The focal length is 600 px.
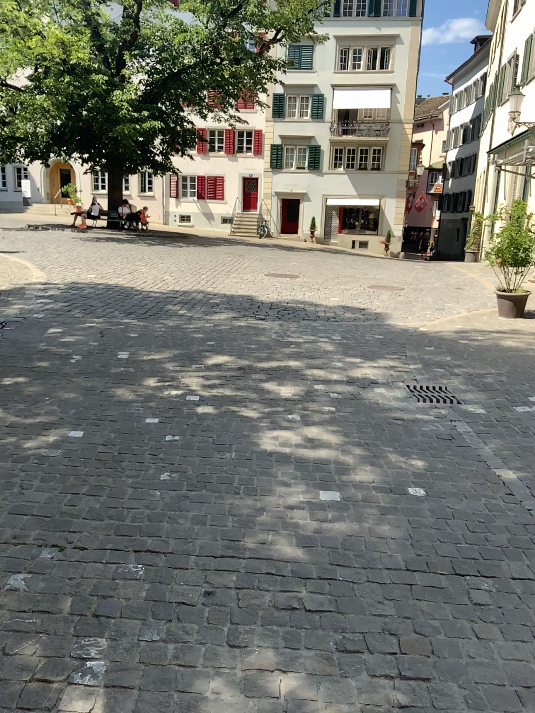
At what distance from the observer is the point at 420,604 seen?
87.4 inches

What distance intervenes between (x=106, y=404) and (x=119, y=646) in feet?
8.16

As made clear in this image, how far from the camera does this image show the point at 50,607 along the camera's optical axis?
6.81 feet

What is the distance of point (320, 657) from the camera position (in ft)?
6.30

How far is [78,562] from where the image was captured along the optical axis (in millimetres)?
2346

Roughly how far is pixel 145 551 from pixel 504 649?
139cm

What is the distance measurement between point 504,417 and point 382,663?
297cm

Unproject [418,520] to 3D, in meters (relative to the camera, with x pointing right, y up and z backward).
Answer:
(0.72, -0.80, -2.86)

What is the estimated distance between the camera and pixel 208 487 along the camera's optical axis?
3078mm

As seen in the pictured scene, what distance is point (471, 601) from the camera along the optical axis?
2258 millimetres

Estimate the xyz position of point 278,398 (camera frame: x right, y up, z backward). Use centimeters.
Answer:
(8, -35, -469)

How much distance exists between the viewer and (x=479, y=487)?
328 centimetres

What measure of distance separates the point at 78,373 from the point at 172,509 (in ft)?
7.95

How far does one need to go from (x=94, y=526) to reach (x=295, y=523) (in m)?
0.90

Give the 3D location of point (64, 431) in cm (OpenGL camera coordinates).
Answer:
(-126, -48, -367)

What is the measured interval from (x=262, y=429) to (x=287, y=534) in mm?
1384

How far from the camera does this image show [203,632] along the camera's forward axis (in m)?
2.00

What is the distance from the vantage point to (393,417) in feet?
14.4
